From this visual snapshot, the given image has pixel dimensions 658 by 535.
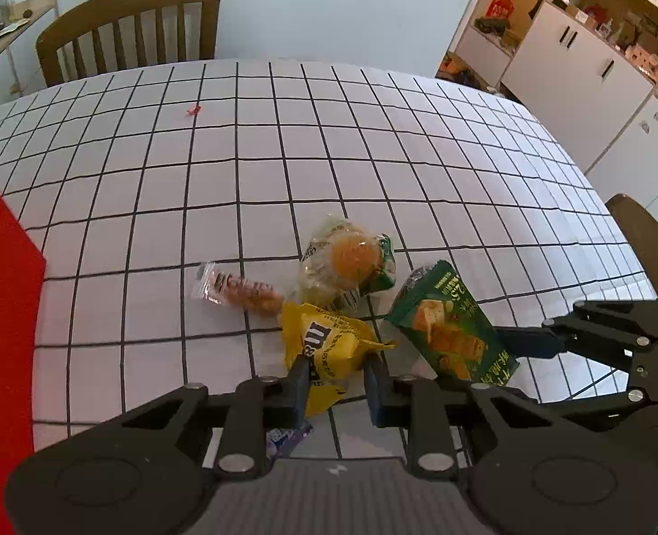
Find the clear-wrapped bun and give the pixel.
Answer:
(347, 263)

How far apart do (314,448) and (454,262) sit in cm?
16.5

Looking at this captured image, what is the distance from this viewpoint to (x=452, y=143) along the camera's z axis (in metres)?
0.330

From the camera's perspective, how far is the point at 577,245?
0.983ft

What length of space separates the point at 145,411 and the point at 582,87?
2.331 meters

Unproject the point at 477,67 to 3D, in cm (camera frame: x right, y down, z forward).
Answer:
(116.3, -161.1, 218.7)

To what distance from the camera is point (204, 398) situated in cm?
8.7

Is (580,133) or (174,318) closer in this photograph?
(174,318)

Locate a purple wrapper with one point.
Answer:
(286,438)

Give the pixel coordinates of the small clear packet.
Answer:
(236, 290)

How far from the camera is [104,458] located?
50mm

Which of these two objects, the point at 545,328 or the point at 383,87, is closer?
the point at 545,328

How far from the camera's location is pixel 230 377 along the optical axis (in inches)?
6.69

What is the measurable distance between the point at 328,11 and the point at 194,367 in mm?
1044

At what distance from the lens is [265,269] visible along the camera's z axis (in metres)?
0.208

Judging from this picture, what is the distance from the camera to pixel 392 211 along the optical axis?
256 millimetres

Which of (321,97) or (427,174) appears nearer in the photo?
(427,174)

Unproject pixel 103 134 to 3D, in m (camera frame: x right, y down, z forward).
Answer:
(-0.204, -0.123, 0.242)

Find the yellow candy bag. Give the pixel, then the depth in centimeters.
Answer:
(327, 347), 14.9 centimeters

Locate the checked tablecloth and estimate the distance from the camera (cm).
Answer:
[322, 161], 26.9 cm

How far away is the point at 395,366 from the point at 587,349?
0.372ft

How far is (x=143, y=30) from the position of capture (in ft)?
1.870
